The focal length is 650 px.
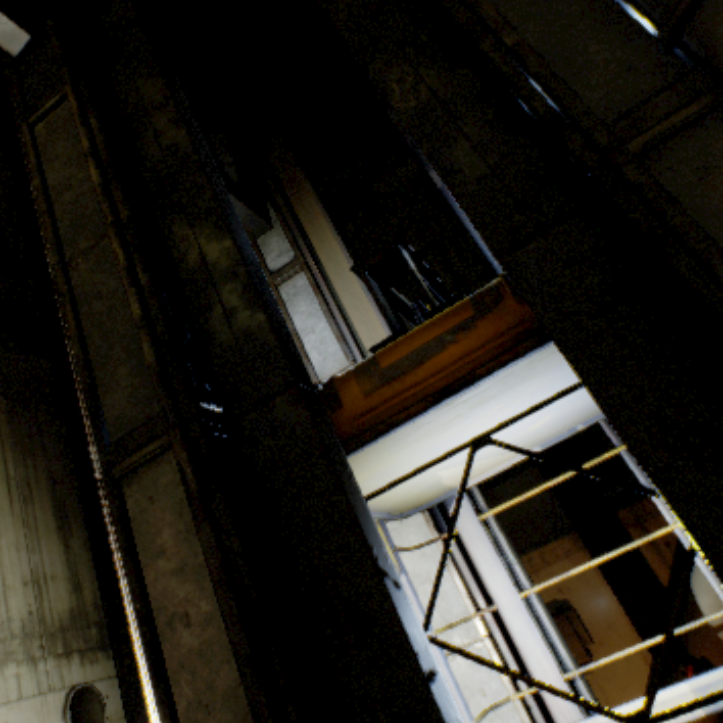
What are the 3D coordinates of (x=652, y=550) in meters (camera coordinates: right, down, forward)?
(3.36, 2.15, 8.67)

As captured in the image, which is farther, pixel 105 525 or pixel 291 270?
pixel 105 525

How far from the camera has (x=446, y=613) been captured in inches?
268

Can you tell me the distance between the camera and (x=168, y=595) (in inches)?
132

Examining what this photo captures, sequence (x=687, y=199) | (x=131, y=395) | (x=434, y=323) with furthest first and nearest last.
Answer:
1. (x=434, y=323)
2. (x=131, y=395)
3. (x=687, y=199)

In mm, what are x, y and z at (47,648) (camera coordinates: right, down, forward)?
(-4721, 4241, 9763)

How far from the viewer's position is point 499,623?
6.53m

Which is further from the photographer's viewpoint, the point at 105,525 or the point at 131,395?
the point at 105,525

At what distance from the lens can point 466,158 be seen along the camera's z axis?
3.59 m

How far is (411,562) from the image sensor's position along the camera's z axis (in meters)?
7.03

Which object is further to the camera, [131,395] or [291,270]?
[291,270]

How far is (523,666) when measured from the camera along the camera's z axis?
6429mm

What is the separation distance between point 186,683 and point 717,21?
3699 millimetres

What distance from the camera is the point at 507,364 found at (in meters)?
3.76

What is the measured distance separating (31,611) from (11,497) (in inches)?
71.5

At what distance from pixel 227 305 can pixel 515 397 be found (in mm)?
2000

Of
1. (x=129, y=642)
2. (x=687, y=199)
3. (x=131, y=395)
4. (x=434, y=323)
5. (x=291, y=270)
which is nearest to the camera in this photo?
(x=687, y=199)

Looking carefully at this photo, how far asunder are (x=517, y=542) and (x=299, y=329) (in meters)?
4.00

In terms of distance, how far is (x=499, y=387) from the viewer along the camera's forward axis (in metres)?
4.20

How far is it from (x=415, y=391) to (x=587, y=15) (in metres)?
2.12

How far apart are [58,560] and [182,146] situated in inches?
345

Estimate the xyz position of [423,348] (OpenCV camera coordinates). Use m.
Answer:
(0.34, -0.10, 3.93)

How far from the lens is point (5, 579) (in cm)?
960
